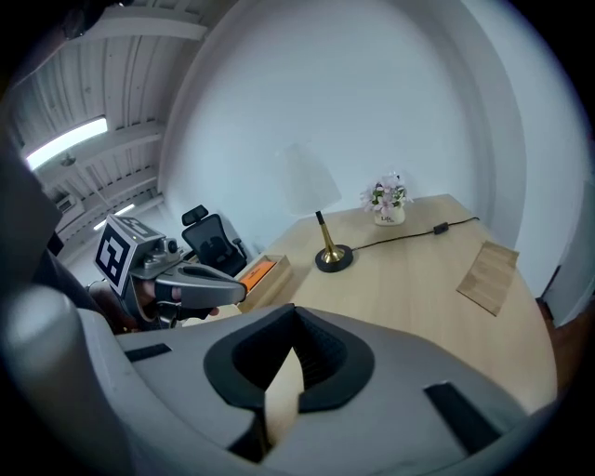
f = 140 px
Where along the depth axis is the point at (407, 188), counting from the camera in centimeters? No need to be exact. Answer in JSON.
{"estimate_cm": 61}

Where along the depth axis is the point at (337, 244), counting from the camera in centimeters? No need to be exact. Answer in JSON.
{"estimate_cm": 56}

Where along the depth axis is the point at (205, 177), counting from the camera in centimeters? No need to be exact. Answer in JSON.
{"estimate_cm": 131}

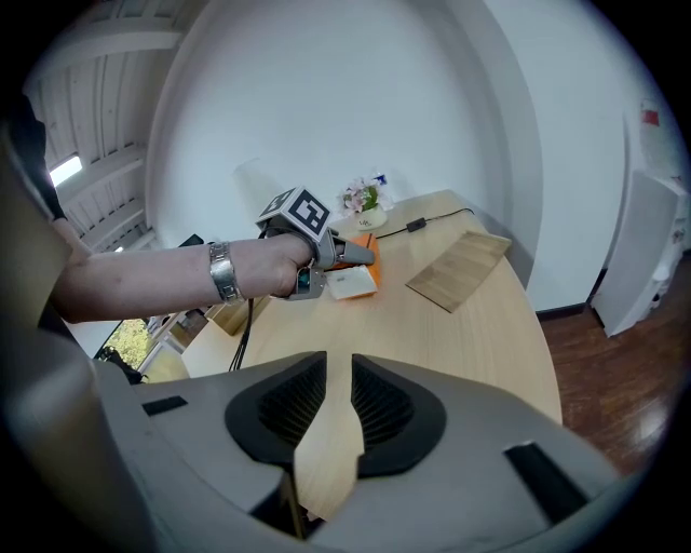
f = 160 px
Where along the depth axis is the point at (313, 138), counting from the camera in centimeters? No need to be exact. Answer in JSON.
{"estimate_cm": 67}

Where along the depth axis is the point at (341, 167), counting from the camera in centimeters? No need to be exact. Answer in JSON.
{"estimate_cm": 73}

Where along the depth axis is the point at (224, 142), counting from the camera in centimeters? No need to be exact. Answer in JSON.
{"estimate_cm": 75}

